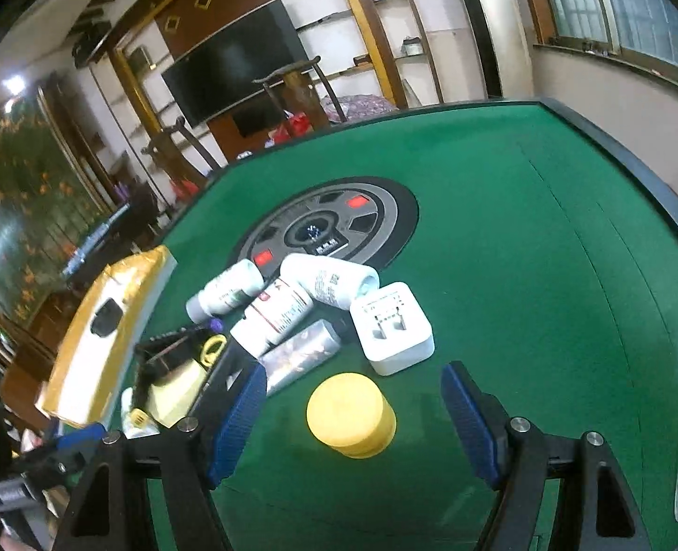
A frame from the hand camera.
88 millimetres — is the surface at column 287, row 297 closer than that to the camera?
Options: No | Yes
No
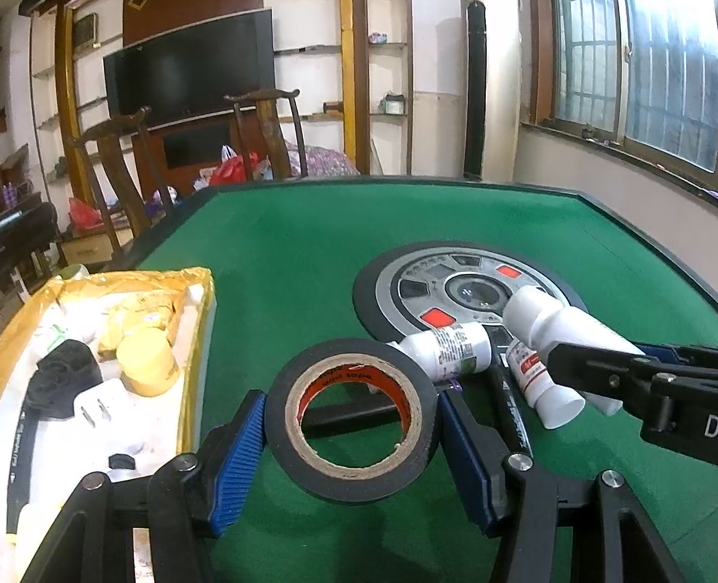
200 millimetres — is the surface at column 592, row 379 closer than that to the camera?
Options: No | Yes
Yes
